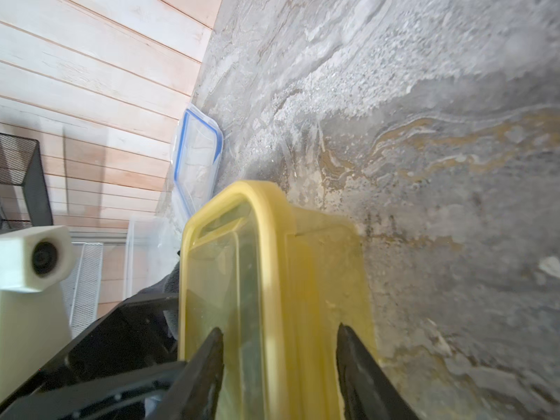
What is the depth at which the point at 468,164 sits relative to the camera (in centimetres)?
9.6

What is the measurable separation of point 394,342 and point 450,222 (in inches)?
2.40

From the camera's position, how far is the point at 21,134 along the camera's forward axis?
0.529 m

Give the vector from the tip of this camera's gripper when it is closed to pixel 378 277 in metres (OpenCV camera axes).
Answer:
(0.051, -0.016, 0.029)

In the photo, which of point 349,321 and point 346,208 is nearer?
point 349,321

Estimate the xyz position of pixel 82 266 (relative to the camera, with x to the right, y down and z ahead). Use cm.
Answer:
(-61.0, 16.3, 73.7)

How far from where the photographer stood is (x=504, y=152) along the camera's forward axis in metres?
0.087

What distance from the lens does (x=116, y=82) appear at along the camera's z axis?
0.488m

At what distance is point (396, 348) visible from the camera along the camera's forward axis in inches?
4.53

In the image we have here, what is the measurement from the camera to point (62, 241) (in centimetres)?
15.4

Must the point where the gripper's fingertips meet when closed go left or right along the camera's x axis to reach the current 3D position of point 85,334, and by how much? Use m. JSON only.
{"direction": "left", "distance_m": 0.125}

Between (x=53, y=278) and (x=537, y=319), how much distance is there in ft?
0.772

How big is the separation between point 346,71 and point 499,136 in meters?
0.096

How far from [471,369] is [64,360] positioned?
20.2 cm

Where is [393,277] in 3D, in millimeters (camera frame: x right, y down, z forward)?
(58, 32, 118)

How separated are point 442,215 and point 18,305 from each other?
0.228m

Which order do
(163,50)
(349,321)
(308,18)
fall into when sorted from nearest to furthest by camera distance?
(349,321) → (308,18) → (163,50)

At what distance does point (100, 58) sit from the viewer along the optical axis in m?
0.448

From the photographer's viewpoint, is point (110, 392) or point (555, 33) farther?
point (110, 392)

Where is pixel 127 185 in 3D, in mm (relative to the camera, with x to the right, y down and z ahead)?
(-462, -69, 721)

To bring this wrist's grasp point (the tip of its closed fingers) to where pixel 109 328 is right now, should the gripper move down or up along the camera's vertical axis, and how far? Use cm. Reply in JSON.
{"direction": "down", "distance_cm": 2.8}

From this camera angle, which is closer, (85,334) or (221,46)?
(85,334)

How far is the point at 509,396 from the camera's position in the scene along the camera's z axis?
82 millimetres

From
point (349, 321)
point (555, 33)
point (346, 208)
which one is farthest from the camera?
point (346, 208)

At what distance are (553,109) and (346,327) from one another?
10.0 cm

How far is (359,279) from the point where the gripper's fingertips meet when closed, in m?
0.056

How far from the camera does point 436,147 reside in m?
0.106
